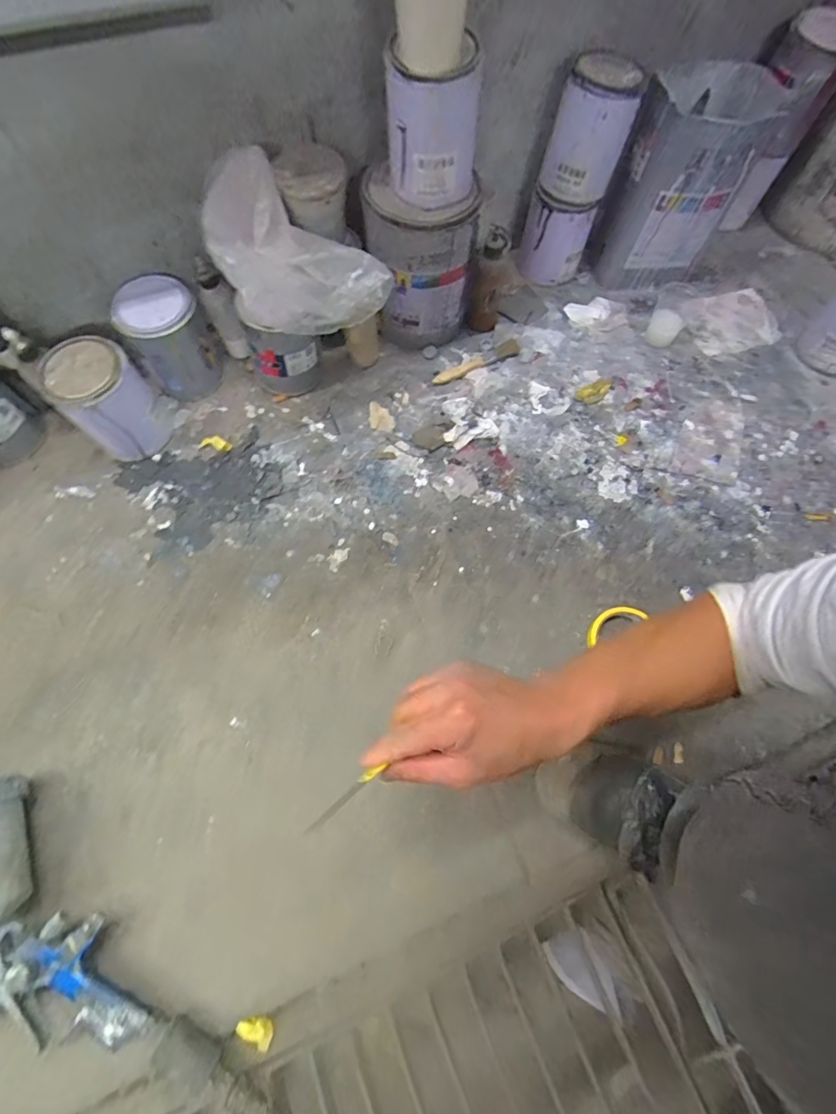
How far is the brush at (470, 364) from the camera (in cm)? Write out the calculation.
Edge pixels: (434, 385), (519, 344)
Physical span parallel to the image plane: about 15.4 cm
Span in the image = sqrt((519 - 434)^2 + (385 - 344)^2) = 94 px
Focal length: about 480 px
Depth = focal length * physical span / span in the image = 480 * 15.4 / 94 = 78.6 cm
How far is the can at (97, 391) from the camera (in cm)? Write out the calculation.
Edge pixels: (60, 342), (150, 458)
Physical span parallel to the image plane: about 20.2 cm
Span in the image = sqrt((150 - 60)^2 + (458 - 342)^2) = 147 px
Depth = focal length * physical span / span in the image = 480 * 20.2 / 147 = 66.0 cm
